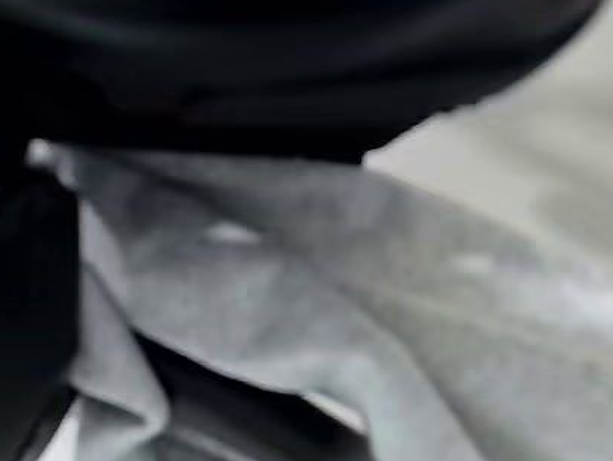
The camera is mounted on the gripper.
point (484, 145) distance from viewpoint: 441 mm
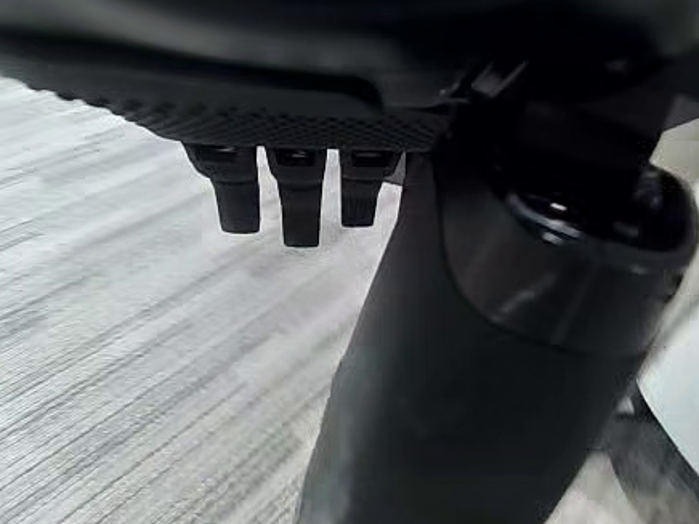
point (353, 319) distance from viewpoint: 630 mm
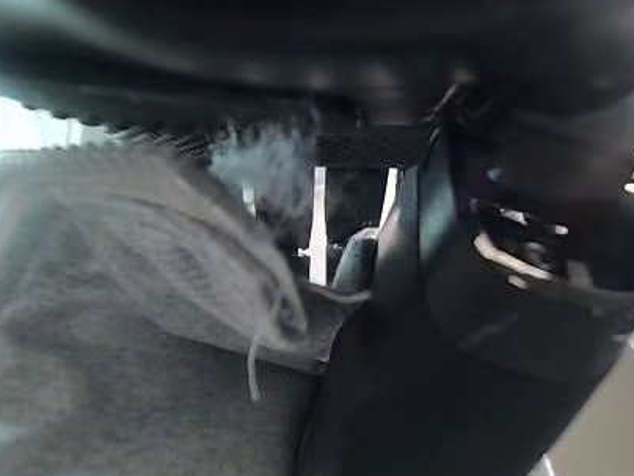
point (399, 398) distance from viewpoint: 65 mm
